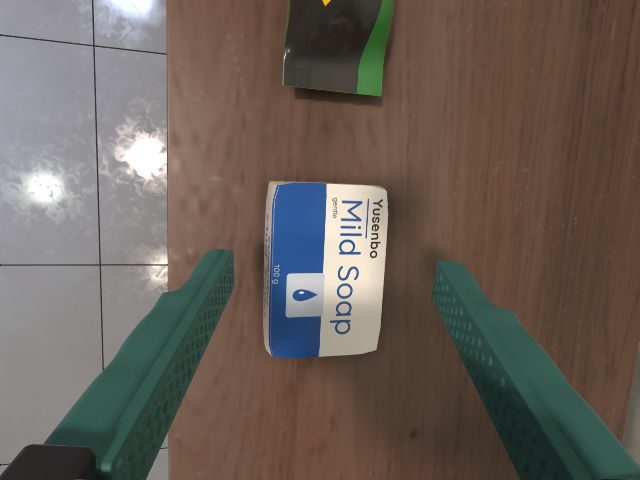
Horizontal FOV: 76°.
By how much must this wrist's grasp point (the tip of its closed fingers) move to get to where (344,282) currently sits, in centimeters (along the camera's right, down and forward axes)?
(0.7, 0.8, 4.5)

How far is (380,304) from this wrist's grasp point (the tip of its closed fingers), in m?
0.062

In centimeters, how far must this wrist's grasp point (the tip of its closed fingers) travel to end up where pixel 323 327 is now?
5.6

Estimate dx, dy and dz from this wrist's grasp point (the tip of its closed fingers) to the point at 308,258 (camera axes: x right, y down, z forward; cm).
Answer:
(-1.2, -0.5, 3.8)

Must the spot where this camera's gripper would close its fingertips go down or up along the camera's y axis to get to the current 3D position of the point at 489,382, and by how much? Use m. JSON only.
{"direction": "down", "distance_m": 0.024}

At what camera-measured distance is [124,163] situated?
3.820 ft

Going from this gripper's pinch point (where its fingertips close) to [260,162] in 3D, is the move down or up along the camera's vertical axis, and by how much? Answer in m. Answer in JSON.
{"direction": "up", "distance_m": 0.056}

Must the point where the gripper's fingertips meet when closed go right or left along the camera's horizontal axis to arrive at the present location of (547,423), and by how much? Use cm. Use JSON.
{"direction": "right", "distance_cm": 4.1}

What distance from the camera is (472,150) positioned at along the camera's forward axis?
0.256m

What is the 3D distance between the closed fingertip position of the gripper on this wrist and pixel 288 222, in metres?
0.045

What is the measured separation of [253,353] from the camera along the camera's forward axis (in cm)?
24.2

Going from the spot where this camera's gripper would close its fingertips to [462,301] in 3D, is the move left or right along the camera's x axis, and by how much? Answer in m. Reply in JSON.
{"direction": "right", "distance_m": 0.041}

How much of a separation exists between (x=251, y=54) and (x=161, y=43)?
110.2 centimetres

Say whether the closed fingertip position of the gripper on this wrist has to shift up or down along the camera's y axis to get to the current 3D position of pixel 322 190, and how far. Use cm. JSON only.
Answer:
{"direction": "up", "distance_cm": 3.8}

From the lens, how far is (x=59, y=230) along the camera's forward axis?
115.1 cm

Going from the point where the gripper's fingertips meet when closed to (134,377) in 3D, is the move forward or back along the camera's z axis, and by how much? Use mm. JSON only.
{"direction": "back", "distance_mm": 77}

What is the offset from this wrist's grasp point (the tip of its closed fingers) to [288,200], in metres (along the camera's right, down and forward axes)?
(-0.021, -0.033, 0.032)

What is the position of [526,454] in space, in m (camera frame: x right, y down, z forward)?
(0.044, 0.046, 0.088)

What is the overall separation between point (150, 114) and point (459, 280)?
1.201 m

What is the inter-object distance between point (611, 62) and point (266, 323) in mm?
277
